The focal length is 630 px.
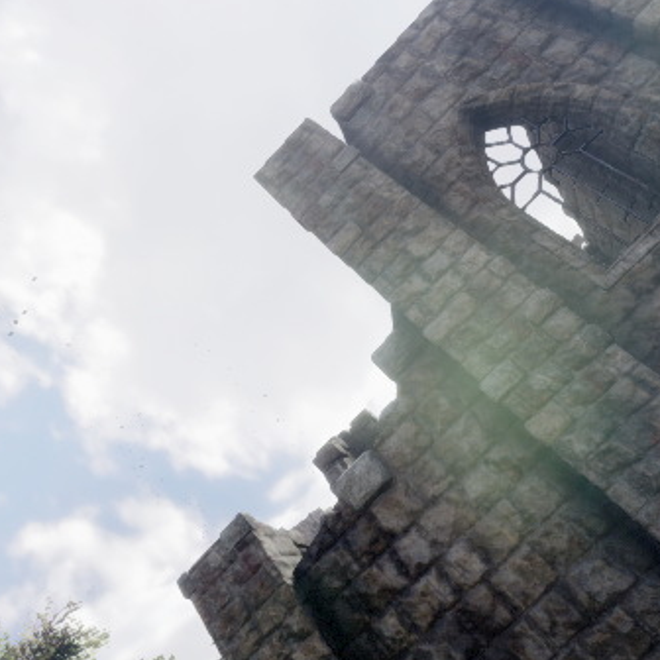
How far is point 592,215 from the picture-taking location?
16205 millimetres

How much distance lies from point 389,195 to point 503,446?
3688 mm

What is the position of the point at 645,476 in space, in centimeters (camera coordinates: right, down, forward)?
(311, 145, 682)

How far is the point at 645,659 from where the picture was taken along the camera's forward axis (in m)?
6.73

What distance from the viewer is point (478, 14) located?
9.65 metres

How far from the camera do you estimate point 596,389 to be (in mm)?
7202

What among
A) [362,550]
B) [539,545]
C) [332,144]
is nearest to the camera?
[539,545]

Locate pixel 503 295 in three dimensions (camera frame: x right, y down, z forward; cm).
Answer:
(205, -44, 790)

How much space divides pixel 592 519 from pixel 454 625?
191 cm

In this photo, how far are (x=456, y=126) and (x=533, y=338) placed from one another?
3.46 meters

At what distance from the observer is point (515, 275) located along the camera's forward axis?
312 inches

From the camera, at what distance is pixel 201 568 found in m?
8.54

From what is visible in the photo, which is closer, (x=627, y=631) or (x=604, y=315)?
(x=627, y=631)

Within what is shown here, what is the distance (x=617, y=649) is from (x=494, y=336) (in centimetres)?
338

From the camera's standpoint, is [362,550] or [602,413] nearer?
[602,413]

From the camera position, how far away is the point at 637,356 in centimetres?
746

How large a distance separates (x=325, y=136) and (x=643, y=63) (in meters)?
4.30

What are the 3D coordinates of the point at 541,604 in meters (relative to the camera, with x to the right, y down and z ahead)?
(2.20, 2.90, 7.17)

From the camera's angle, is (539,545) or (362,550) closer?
(539,545)

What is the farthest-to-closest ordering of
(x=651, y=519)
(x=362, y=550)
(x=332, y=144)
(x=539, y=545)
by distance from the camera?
(x=332, y=144), (x=362, y=550), (x=539, y=545), (x=651, y=519)

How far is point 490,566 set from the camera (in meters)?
7.44

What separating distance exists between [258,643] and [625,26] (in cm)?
921

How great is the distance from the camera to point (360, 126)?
994 cm
